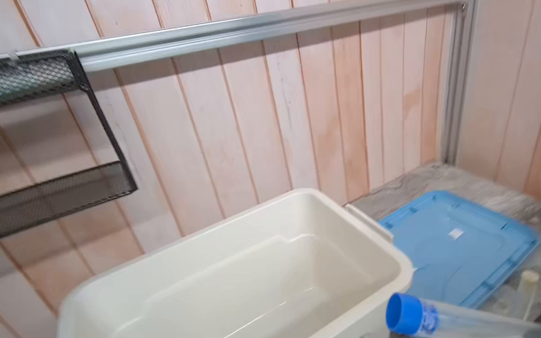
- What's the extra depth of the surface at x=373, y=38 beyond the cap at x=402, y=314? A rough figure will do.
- 0.54 m
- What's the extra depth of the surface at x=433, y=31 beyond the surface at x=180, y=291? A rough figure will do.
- 0.28 m
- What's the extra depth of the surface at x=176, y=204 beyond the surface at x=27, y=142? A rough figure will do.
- 0.10 m
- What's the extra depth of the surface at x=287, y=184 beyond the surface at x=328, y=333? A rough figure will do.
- 0.40 m
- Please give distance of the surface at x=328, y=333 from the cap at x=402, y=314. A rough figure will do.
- 0.16 m
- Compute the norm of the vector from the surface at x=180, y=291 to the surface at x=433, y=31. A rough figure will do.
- 0.72 m
